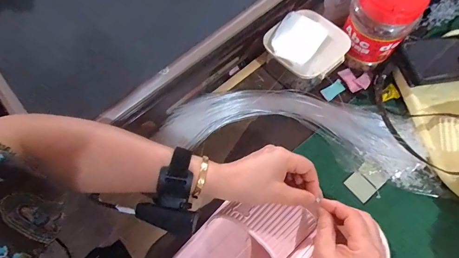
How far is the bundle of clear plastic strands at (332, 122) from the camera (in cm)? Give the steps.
Opposite edges: (159, 129), (440, 183)
Actual span ~ 43.7 cm
Span in pixels = sqrt((440 - 159)**2 + (183 - 129)**2) = 286 px
Focal length ~ 290 px
Distance from the camera = focal length * actual span / span in pixels = 290 * 43.7 / 286 = 44.3 cm
